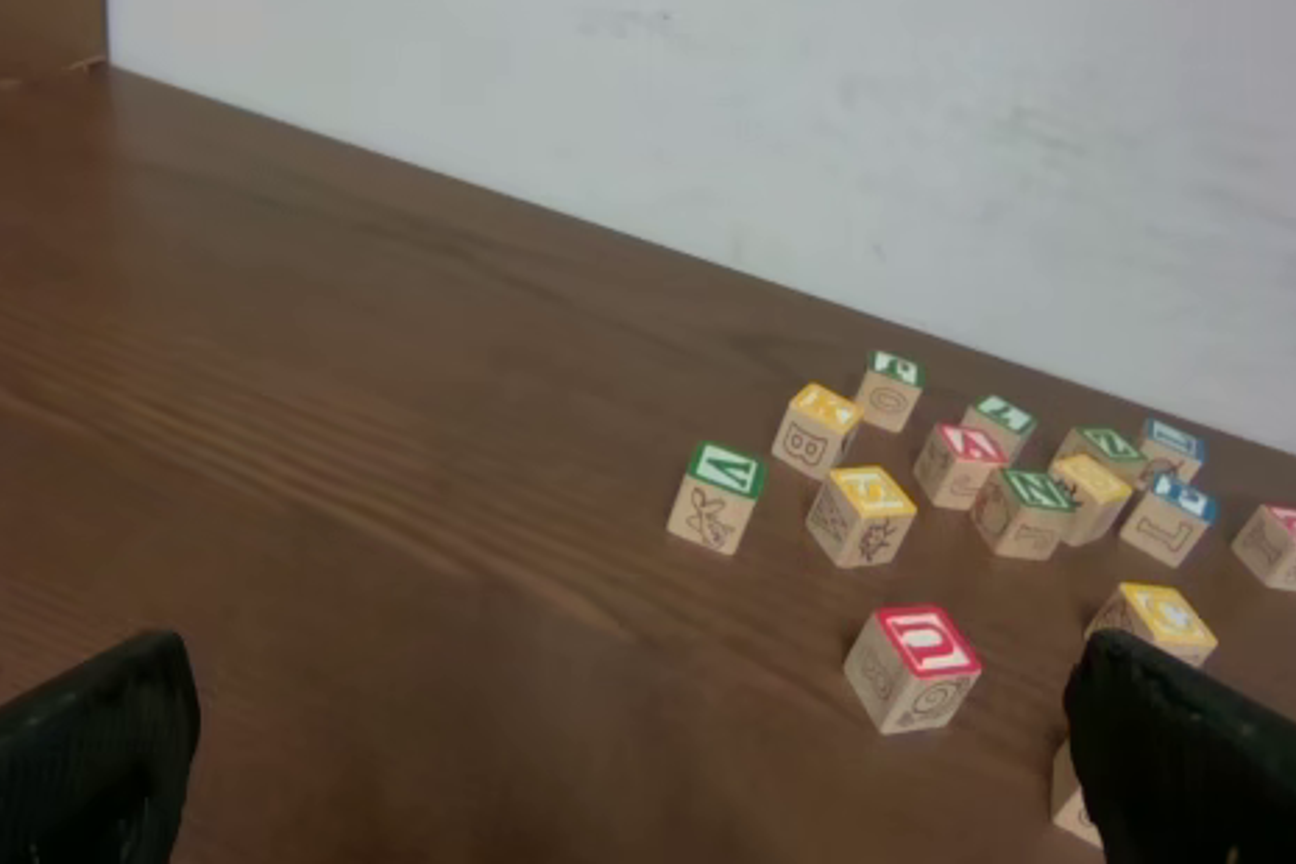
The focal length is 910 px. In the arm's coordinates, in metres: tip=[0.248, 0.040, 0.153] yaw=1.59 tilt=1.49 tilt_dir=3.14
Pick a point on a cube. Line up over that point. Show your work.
Cube: pixel (912, 667)
Spot straight below the gripper: below the image
Gap right in the image ≈ 0.133 m
Gap up in the image ≈ 0.140 m
Image right, in the arm's axes = (cos(yaw), sin(yaw)) = (cos(1.59), sin(1.59)) = (-0.019, 1.000)
Image up, in the arm's axes = (-sin(yaw), cos(yaw)) = (-1.000, -0.019)
Move = gap right * image right + gap up * image up = 0.133 * (-0.019, 1.000) + 0.140 * (-1.000, -0.019) = (-0.143, 0.130) m
Goal = tip + move = (0.248, 0.040) + (-0.143, 0.130) = (0.105, 0.170) m
Length of the move = sqrt((-0.143)^2 + 0.130^2) = 0.193 m
Lined up already (within 0.02 m)? 0.193 >= 0.02, so no
